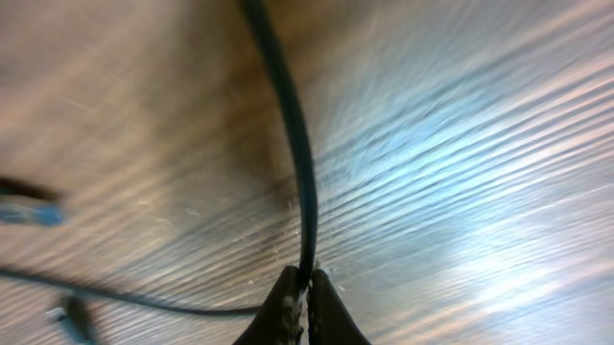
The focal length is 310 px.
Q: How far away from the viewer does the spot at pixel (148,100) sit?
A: about 8.8 cm
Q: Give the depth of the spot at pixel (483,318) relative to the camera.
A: about 14.1 cm
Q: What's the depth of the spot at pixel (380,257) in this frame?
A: about 12.1 cm
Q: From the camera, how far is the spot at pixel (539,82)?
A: about 8.1 cm
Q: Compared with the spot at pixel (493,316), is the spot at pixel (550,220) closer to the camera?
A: yes
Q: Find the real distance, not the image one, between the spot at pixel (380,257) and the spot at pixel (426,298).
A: about 3.5 cm
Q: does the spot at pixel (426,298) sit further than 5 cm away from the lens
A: yes
